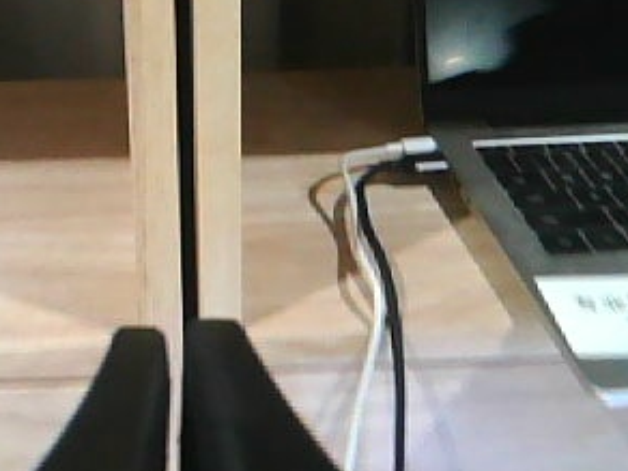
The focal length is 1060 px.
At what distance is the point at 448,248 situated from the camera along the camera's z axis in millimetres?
510

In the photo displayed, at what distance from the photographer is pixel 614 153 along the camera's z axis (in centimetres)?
57.3

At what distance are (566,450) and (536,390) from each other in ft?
0.119

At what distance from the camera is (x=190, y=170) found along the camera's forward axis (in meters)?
0.411

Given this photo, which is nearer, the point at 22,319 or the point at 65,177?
the point at 22,319

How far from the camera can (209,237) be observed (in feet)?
1.375

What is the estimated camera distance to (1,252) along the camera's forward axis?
0.487 meters

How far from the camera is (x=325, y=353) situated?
1.480 ft

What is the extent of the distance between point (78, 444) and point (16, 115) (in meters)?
0.576

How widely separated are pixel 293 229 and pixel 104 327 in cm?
12.1

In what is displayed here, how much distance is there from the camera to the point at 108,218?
1.698 feet

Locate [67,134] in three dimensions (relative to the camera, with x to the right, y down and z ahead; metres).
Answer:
(-0.144, -0.058, 0.609)

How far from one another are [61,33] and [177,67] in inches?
15.25

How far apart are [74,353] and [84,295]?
3.5 cm

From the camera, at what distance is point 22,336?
43.0 centimetres

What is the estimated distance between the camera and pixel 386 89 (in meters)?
0.686

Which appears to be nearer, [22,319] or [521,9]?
[22,319]

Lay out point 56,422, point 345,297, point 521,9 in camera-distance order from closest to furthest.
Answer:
point 56,422 → point 345,297 → point 521,9

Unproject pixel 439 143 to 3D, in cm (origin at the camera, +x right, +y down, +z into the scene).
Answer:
(6.6, -4.9, 57.7)

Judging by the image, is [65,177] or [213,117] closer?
[213,117]

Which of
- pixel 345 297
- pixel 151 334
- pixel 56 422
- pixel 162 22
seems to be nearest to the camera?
pixel 151 334

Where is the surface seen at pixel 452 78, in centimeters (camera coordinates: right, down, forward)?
(7.7, -8.7, 60.1)

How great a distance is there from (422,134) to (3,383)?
294 millimetres
